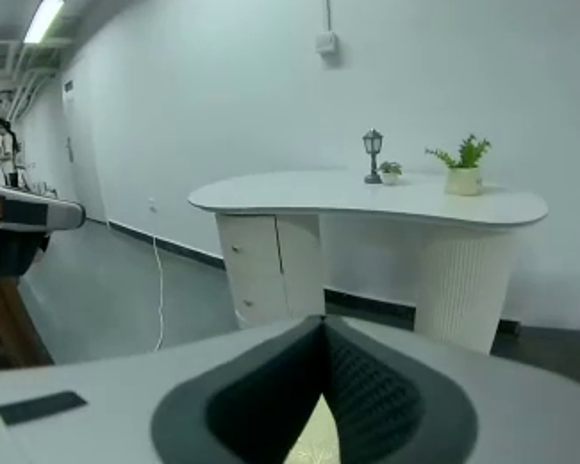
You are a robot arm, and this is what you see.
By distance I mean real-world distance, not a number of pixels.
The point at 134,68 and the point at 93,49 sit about 3 feet from each other.
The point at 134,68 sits 5 feet from the camera.
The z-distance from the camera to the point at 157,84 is 5 feet.
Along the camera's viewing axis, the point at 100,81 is 6 feet out.
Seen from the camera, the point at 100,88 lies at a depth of 7 feet.
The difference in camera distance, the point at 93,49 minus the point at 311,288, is 3 feet.
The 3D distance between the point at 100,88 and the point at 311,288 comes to 8 feet.
